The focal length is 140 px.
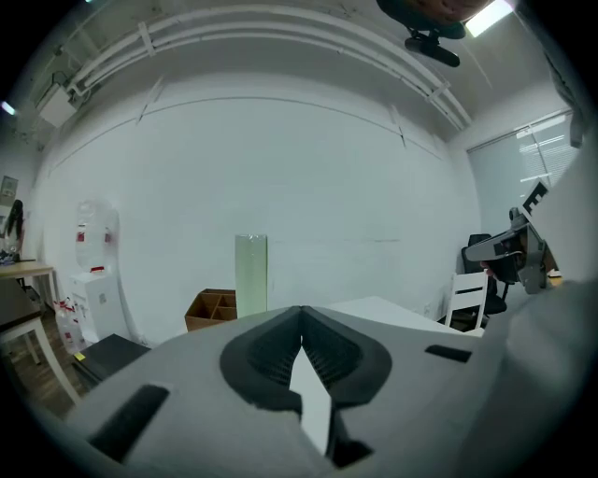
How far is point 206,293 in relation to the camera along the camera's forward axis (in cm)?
47.7

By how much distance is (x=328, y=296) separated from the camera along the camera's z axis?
0.844m

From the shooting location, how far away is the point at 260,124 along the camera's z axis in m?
0.786

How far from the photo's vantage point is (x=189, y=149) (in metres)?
0.679

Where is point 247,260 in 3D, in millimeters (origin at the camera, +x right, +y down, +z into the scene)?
(-88, 40, 230)

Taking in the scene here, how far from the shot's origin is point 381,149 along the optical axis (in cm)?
100.5

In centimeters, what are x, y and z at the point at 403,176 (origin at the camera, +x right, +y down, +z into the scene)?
(94.1, -55.2, 104.8)

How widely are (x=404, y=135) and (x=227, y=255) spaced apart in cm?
198.2

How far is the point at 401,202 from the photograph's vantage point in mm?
1020

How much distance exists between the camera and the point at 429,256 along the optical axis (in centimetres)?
109.8

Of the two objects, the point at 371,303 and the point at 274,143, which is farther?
the point at 274,143

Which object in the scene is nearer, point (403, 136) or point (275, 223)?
point (275, 223)

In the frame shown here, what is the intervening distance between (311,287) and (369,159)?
1050mm

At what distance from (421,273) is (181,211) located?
193.8 centimetres

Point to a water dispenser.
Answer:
(94,272)

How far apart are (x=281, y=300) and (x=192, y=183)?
0.868 metres

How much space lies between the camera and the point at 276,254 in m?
0.782

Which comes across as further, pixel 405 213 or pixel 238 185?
pixel 405 213

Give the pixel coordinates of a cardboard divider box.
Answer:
[210, 309]
